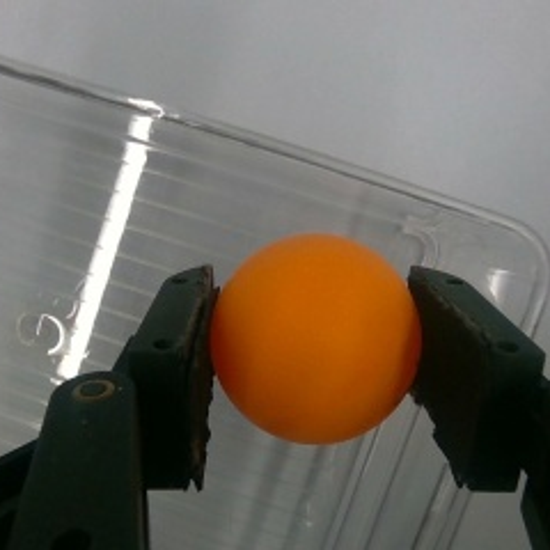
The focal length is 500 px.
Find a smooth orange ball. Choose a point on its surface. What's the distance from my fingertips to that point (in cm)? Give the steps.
Where the fingertips would meet: at (313, 303), depth ≈ 11.2 cm
Smooth orange ball: at (317, 321), depth ≈ 8.0 cm
Forward = object depth - fingertip depth = 8.0 - 11.2 = -3.2 cm
Right of the fingertips ≈ -0.2 cm
Down from the fingertips ≈ 0.1 cm
Straight-line distance = √(forward² + right² + down²) = √((-3.2)² + (-0.2)² + 0.1²) = 3.2 cm
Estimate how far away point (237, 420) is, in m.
0.180
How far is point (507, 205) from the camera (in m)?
0.164
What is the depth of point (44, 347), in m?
0.182
